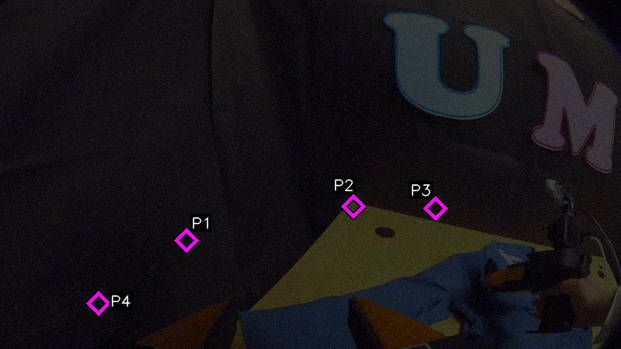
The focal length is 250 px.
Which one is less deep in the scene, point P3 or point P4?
Point P4.
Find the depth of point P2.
70 cm.
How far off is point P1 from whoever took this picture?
53 cm.
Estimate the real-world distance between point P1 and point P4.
29 cm.
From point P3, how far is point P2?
24 cm.
